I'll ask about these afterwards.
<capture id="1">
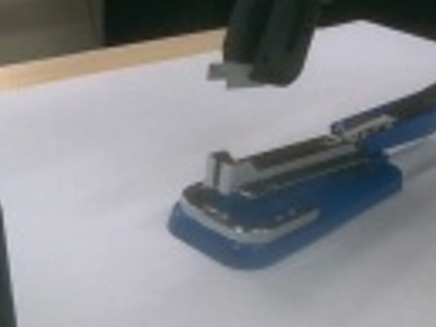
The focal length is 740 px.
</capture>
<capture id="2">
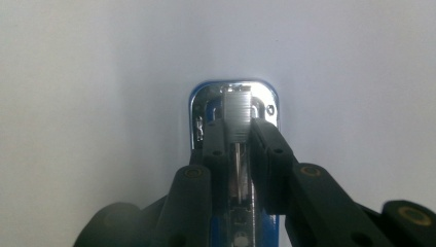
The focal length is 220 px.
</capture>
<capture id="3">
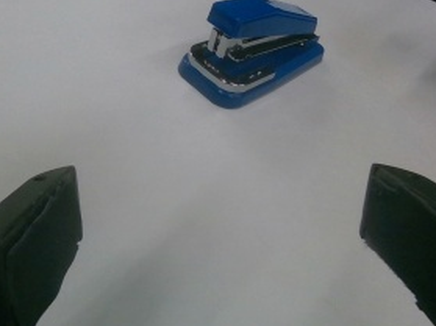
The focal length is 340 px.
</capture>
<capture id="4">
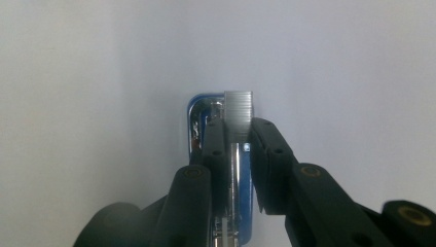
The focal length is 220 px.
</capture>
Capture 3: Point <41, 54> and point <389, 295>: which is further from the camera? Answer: Point <41, 54>
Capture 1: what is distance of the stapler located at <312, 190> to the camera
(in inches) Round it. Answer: 14 inches
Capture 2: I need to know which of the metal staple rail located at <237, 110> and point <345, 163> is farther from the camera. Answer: Point <345, 163>
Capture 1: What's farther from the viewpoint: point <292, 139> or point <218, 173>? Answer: Point <292, 139>
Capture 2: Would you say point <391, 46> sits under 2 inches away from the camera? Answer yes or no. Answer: No
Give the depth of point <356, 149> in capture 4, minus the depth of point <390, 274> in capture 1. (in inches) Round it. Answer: -5 inches
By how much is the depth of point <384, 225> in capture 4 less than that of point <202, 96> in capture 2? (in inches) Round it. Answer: 3 inches
